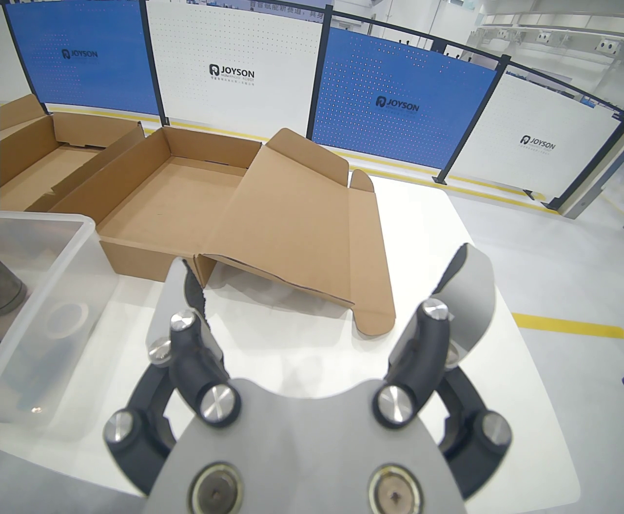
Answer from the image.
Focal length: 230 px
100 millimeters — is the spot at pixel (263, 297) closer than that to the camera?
no
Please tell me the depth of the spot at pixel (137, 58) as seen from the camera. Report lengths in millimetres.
1951 millimeters
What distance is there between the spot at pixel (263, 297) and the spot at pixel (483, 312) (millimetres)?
268 millimeters
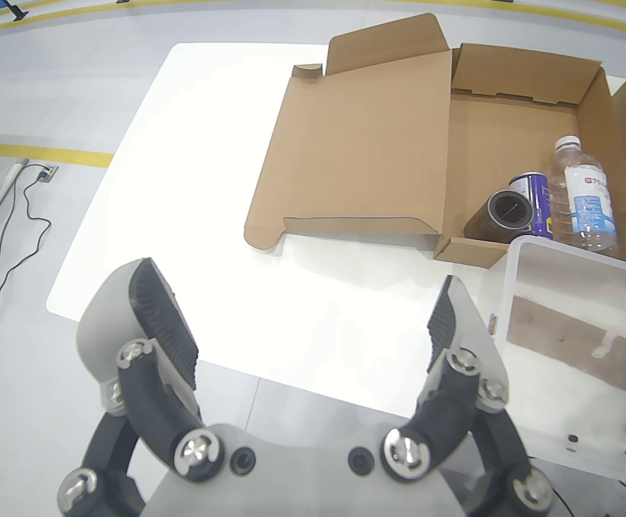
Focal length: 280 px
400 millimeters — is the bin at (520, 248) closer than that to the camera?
yes
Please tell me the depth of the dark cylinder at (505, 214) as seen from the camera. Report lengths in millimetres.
336 millimeters
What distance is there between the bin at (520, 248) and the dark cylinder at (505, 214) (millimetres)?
63 millimeters
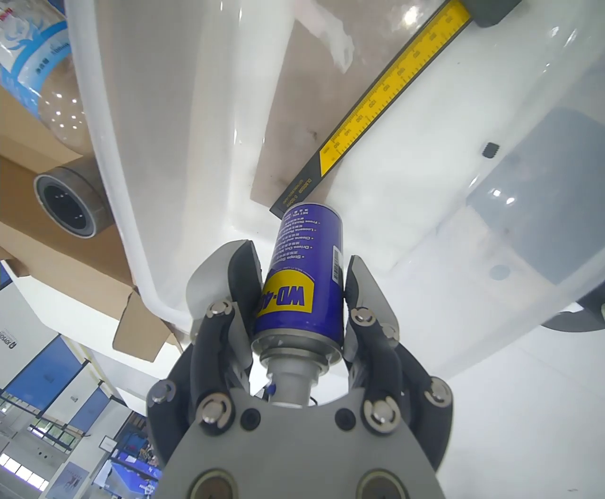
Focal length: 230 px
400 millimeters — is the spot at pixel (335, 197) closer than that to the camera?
yes
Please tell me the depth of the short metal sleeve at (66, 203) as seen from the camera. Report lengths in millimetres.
158 millimeters
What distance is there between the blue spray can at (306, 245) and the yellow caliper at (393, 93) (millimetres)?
98 millimeters
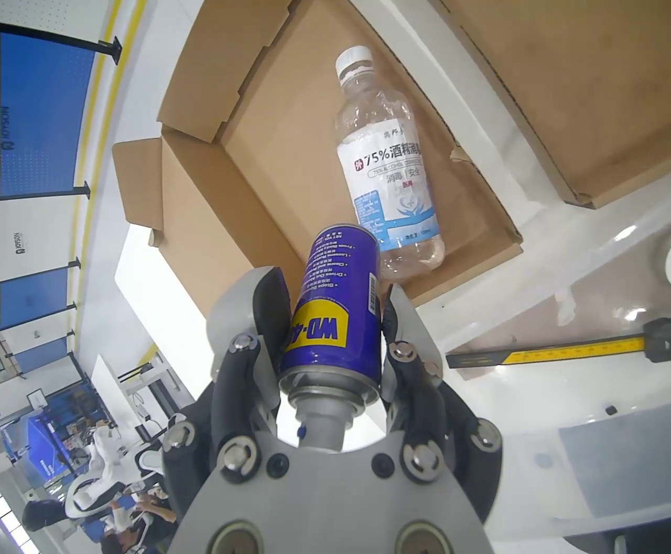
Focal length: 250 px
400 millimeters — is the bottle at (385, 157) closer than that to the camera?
yes
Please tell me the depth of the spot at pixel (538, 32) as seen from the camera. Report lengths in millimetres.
154 millimeters
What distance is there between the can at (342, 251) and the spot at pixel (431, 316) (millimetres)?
174 millimeters
